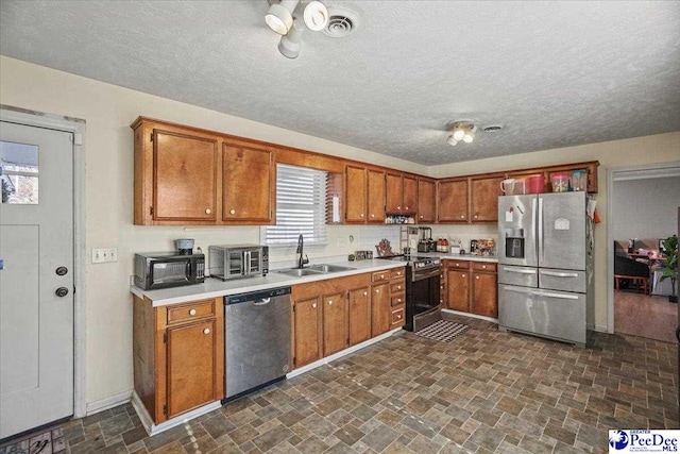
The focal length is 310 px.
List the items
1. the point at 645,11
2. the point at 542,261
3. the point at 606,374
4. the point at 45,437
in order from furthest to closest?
the point at 542,261 > the point at 606,374 > the point at 45,437 > the point at 645,11

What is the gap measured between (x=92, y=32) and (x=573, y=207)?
4.87 metres

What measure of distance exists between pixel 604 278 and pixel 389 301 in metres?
2.98

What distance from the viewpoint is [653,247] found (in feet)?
23.1

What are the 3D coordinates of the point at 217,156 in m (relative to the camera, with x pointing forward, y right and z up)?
(2.87, -1.12, 0.64)

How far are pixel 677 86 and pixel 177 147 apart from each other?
13.6 ft

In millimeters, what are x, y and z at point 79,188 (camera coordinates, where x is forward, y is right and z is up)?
(2457, -2047, 300)

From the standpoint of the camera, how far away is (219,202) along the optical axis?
2893 millimetres

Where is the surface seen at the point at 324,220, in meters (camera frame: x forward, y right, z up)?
(4.19, -0.21, 0.09)

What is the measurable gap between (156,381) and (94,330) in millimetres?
791

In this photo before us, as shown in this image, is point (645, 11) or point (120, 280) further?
point (120, 280)

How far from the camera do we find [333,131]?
3875 millimetres

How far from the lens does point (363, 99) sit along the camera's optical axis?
2.88 meters

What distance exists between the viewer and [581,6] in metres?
1.63

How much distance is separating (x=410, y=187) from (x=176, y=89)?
360 cm

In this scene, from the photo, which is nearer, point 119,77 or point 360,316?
point 119,77

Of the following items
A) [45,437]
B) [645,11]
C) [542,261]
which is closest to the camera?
[645,11]

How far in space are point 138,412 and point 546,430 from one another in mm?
3114

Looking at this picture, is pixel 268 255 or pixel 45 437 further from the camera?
pixel 268 255

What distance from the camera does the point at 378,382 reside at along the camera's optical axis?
9.80 ft

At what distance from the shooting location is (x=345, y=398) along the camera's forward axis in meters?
2.71

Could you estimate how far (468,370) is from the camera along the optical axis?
321 cm

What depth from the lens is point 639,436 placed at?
2174mm
